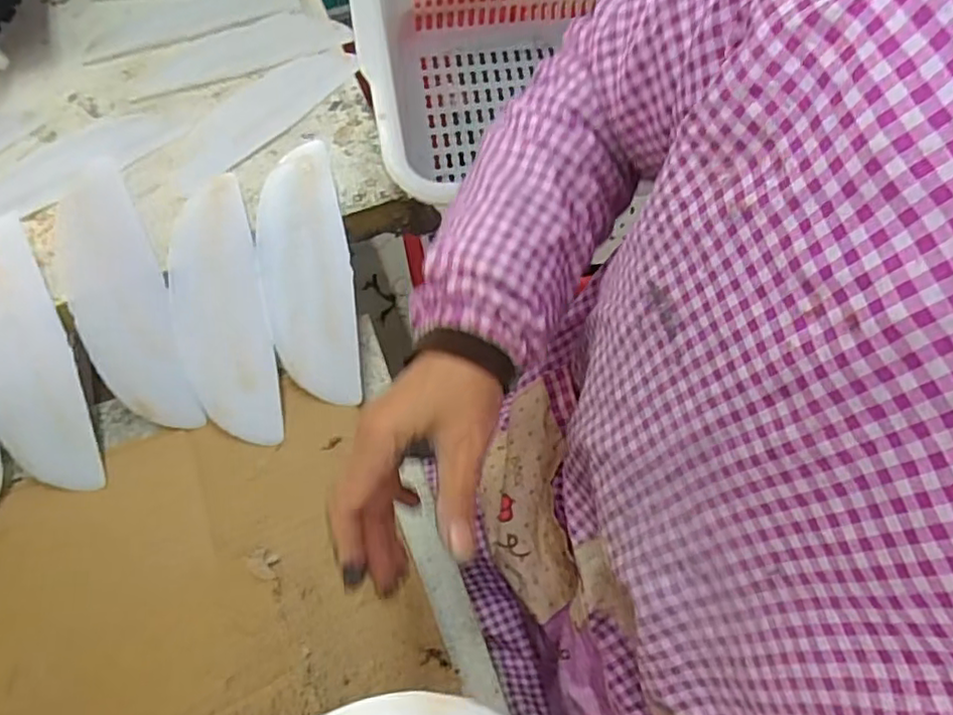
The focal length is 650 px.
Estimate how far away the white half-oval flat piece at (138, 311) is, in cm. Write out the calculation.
Endpoints: (85, 168), (172, 428)
Actual span ~ 21.9 cm
Span in pixels = sqrt((172 - 85)**2 + (428 - 168)**2) = 274 px
Distance from the camera = focal length * actual span / span in pixels = 650 * 21.9 / 274 = 52.0 cm
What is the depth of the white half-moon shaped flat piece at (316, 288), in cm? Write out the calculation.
Endpoints: (296, 147), (345, 405)
Actual span ~ 21.4 cm
Span in pixels = sqrt((345 - 296)**2 + (405 - 147)**2) = 263 px
Distance from the camera = focal length * actual span / span in pixels = 650 * 21.4 / 263 = 52.9 cm
